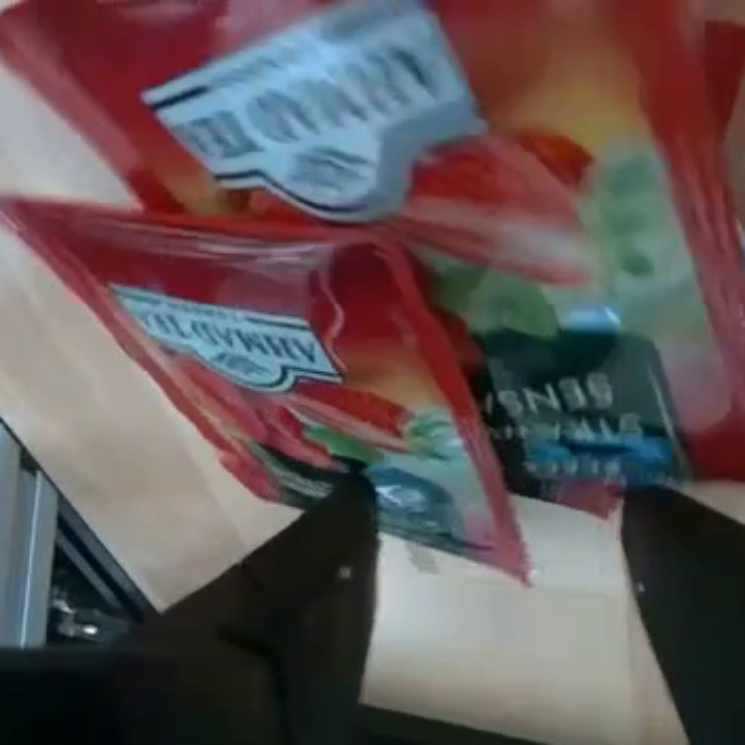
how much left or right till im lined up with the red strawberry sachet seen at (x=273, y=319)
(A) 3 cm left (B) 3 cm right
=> (A) 3 cm left
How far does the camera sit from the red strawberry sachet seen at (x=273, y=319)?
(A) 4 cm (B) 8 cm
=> (B) 8 cm
